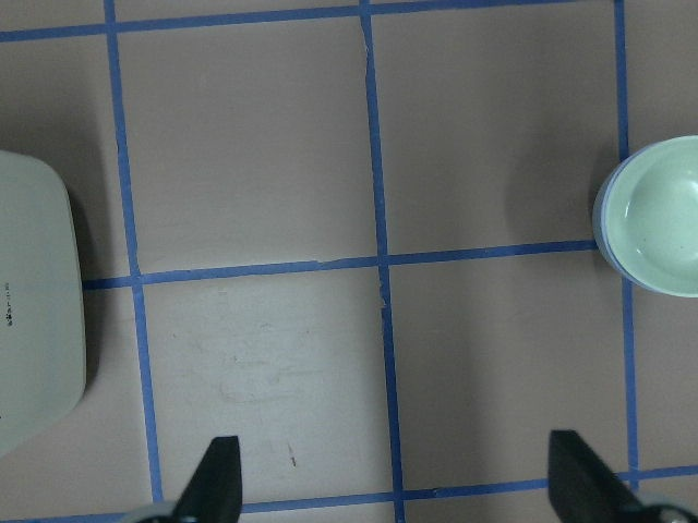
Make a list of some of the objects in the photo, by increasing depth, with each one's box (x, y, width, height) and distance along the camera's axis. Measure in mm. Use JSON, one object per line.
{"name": "white plastic container", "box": [0, 151, 85, 304], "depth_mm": 408}
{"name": "light green bowl", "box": [593, 136, 105, 161], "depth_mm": 478}

